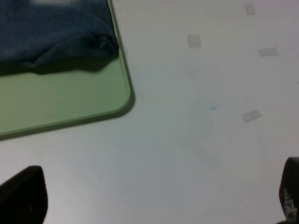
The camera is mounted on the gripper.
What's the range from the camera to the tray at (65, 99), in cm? 41.4 cm
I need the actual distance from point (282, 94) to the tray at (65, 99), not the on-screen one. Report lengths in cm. 31.5 cm
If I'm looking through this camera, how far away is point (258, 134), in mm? 385 mm
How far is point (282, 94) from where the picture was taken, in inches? 16.5 in
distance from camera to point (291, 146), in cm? 37.7 cm
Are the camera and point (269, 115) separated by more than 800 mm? no
